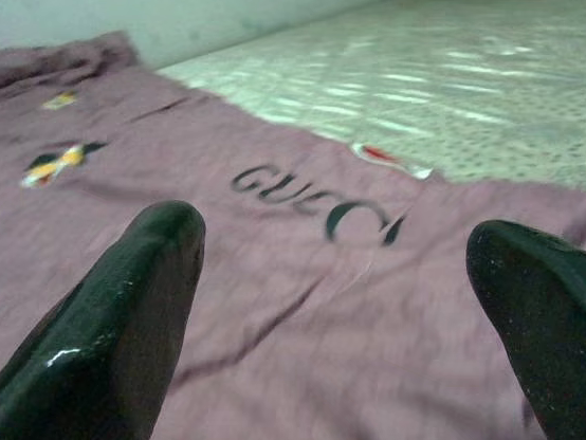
**Depth to point (517,318), please. Measure in m.**
around 0.082 metres

**Depth to point (452,68), please. Measure in m.**
around 0.693 metres

**Depth to point (444,109), please. Measure in m.**
around 0.551 metres

